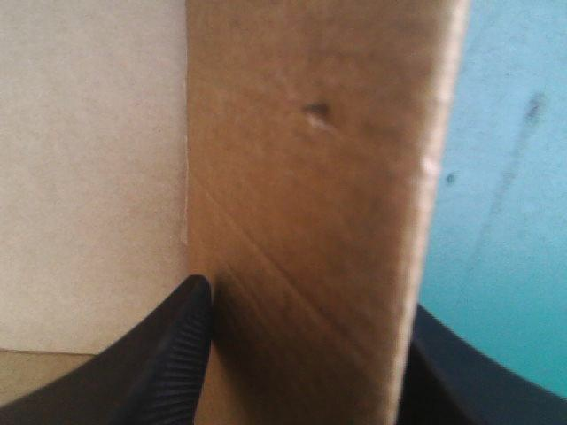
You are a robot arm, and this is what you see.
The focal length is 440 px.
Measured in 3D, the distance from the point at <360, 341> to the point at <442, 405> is 0.6 inches.
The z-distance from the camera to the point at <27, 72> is 5.9 inches.
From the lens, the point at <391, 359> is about 2.6 inches away.
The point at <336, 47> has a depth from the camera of 2.8 inches.
